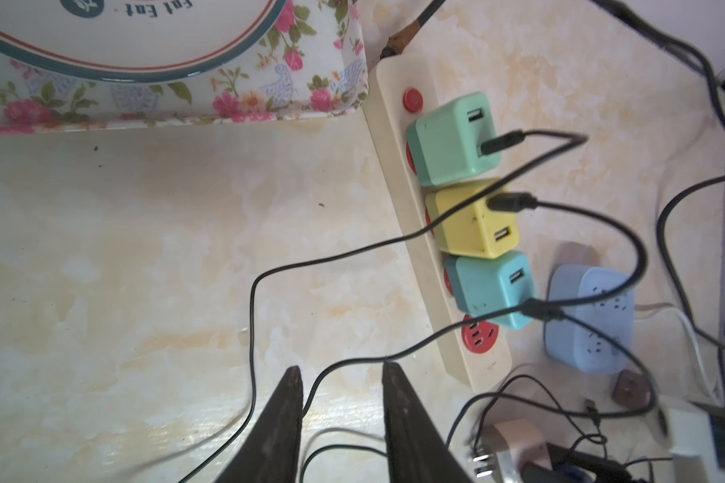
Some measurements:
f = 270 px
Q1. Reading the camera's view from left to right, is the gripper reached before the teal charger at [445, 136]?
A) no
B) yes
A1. B)

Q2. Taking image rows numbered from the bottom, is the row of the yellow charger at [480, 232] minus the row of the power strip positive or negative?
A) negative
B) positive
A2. A)

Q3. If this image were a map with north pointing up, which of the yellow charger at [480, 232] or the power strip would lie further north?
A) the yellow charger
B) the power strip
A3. B)

